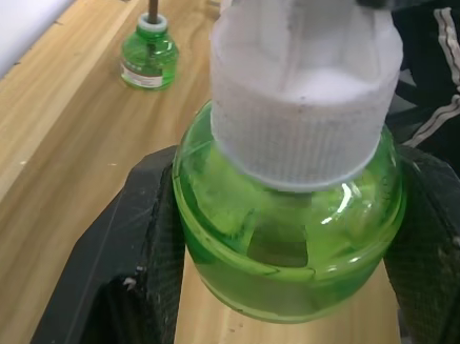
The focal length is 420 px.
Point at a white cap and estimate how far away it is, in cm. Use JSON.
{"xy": [305, 61], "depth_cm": 5.3}
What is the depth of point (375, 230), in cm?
6.9
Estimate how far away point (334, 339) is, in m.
0.205
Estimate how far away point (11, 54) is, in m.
0.332
